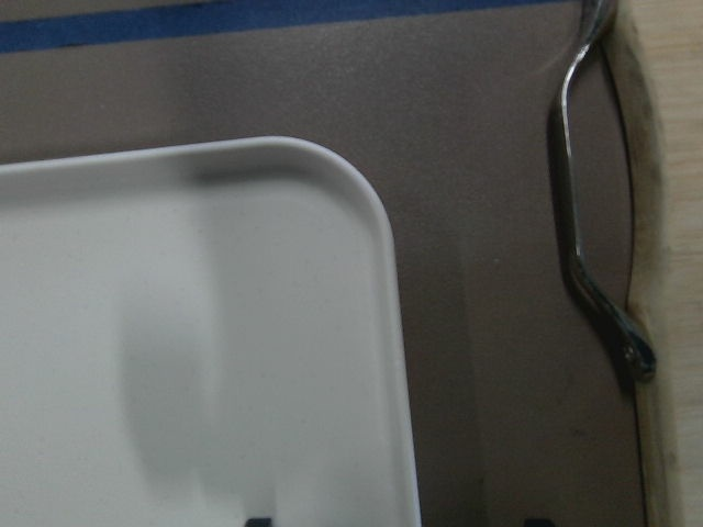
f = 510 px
<question>how far the point at (640,67) from the point at (510,115)
Use mm.</question>
<answer>Looks like 37 millimetres.</answer>
<question>Distance between the point at (378,432) and the point at (648,337) please
Use mm.</question>
<answer>Roughly 82 millimetres in a straight line.</answer>
<question>Could you estimate how far the point at (300,248) is from the camera? Use mm.</question>
<answer>That's 157 millimetres.</answer>
<question>What's the range from the camera to the point at (378,432)? Use mm.</question>
<answer>155 millimetres, roughly.</answer>
<question>Let me know the depth of the point at (310,136). Use mm.</question>
<answer>It's about 157 millimetres away.</answer>
